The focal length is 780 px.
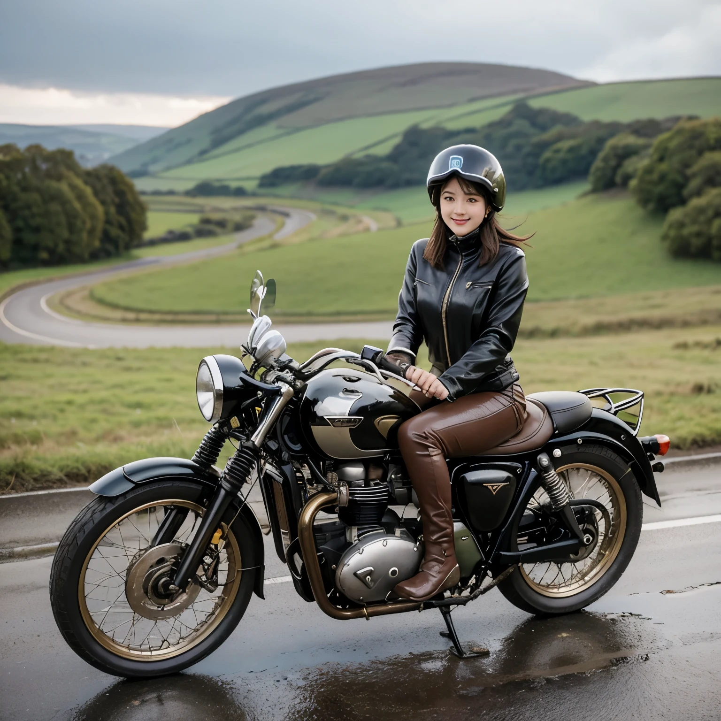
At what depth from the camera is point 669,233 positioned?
4894cm

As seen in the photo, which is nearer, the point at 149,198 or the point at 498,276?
the point at 498,276

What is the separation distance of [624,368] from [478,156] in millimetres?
13156

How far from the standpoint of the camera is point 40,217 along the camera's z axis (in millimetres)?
34750

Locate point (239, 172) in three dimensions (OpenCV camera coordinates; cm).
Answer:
(-1001, -1556, 6419)

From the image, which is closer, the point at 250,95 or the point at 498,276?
the point at 498,276

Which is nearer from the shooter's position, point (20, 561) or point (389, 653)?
point (389, 653)

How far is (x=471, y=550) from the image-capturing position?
3.63 meters

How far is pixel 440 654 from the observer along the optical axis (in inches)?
146

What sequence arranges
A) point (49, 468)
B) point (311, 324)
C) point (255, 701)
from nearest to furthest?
point (255, 701)
point (49, 468)
point (311, 324)

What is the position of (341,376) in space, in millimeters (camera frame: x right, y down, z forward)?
(-81, 70, 3371)

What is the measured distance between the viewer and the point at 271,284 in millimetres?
3340

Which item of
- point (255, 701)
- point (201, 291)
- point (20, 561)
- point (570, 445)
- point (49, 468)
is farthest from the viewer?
point (201, 291)

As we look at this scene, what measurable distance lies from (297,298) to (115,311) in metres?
11.0

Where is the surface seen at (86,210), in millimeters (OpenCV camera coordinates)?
(-14598, -7980, 41250)

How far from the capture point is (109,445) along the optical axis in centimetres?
781

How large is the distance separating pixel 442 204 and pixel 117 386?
14.1m

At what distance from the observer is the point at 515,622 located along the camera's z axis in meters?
4.07

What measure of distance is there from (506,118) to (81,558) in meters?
71.4

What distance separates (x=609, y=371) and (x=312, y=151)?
55.9m

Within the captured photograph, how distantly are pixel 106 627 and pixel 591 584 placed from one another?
250 centimetres

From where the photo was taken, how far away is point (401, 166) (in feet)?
214

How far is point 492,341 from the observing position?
3.48 meters
